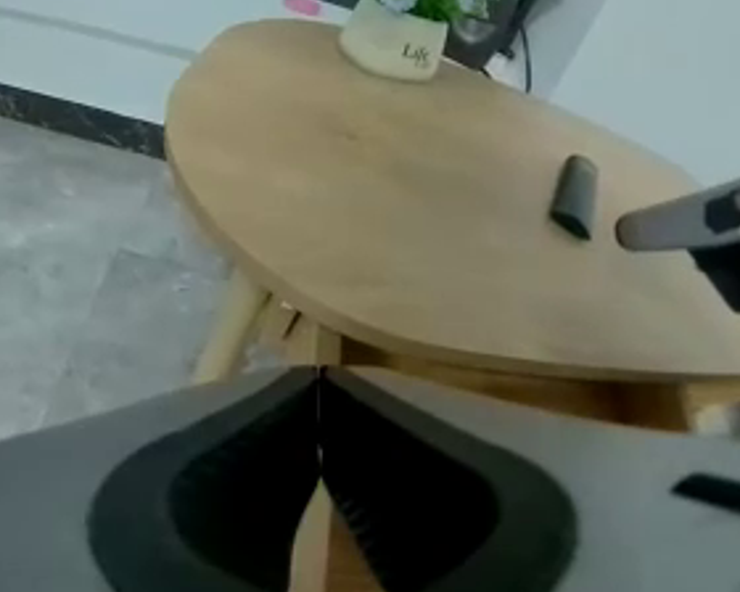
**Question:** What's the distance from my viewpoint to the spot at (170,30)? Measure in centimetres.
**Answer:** 55.8 cm

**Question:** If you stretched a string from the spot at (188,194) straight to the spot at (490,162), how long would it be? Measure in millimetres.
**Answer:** 280 mm

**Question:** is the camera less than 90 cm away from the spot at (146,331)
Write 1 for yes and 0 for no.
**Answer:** 1

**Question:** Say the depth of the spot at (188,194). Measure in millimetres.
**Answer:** 207 mm

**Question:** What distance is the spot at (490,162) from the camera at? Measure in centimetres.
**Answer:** 36.5 cm

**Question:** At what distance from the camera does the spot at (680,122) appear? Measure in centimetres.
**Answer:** 78.2 cm

